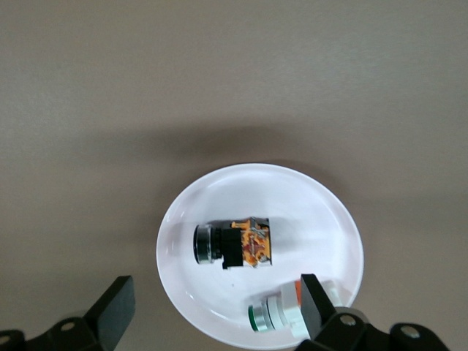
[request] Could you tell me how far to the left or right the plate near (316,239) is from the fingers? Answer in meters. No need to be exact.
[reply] Right: 0.09 m
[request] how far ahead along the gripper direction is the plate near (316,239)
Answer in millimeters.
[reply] About 93 mm
